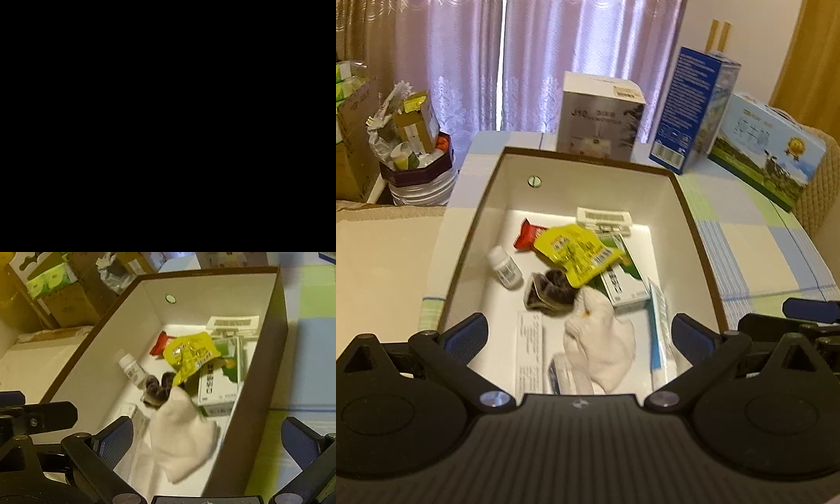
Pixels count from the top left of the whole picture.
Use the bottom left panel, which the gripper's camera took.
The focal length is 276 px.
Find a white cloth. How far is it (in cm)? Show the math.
Position in the image: (182, 439)
Edge pixels: (153, 413), (204, 463)
Size in pixels = sqrt((204 - 153)^2 + (463 - 413)^2) = 71 px
Actual size ≈ 8.3 cm
Depth = focal length * actual size / size in pixels = 276 * 8.3 / 71 = 32.3 cm
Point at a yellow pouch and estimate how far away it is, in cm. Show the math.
Position in the image: (190, 354)
Edge pixels: (170, 365), (213, 339)
Size in pixels = sqrt((213 - 170)^2 + (365 - 339)^2) = 50 px
Actual size ≈ 7.5 cm
Depth = focal length * actual size / size in pixels = 276 * 7.5 / 50 = 41.4 cm
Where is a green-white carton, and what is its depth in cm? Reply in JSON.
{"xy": [219, 391], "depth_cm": 34.2}
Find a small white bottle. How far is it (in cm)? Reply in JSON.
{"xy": [132, 369], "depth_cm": 41.0}
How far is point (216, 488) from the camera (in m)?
0.19
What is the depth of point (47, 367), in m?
1.06
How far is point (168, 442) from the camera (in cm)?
30.1
